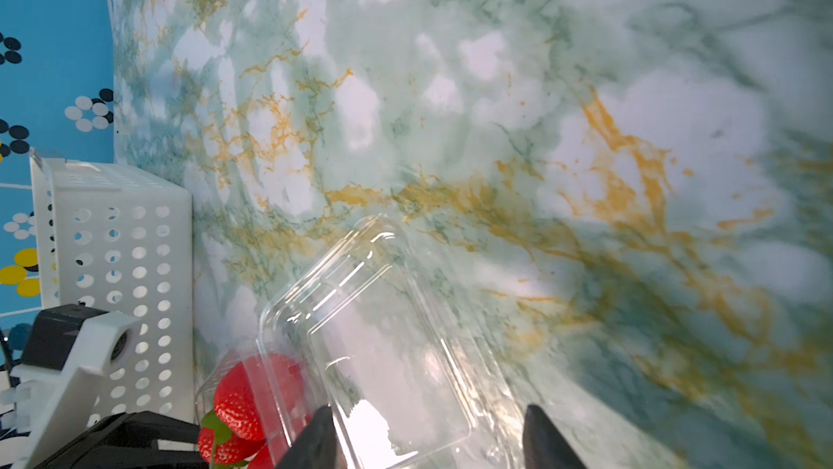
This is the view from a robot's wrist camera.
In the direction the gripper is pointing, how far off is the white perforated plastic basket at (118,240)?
16.3 cm
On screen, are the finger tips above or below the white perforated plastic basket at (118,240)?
below
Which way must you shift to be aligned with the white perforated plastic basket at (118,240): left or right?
left
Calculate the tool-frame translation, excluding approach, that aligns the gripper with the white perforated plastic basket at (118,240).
left by 22.1 cm, down by 4.0 cm
